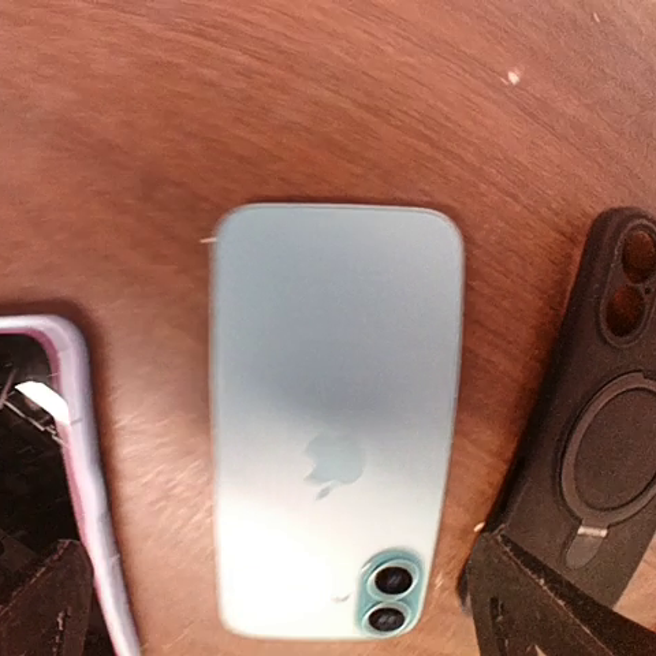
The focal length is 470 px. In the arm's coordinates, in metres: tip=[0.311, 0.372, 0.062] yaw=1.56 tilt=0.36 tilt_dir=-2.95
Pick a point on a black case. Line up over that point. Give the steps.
Black case: pixel (600, 457)
Going straight down, the gripper lands at: (289, 496)
Gap right in the picture ≈ 0.104 m
Gap up in the picture ≈ 0.006 m
Picture right, in the arm's axes = (cos(yaw), sin(yaw)) = (cos(1.56), sin(1.56)) = (0.011, 1.000)
Picture up, in the arm's axes = (-sin(yaw), cos(yaw)) = (-1.000, 0.011)
Move = gap right × picture right + gap up × picture up = 0.104 × (0.011, 1.000) + 0.006 × (-1.000, 0.011) = (-0.005, 0.104) m
Goal = tip + move = (0.311, 0.372) + (-0.005, 0.104) = (0.306, 0.476) m
Distance to move = √((-0.005)² + 0.104²) = 0.104 m
Already lined up (within 0.02 m)? 0.104 ≥ 0.02, so no
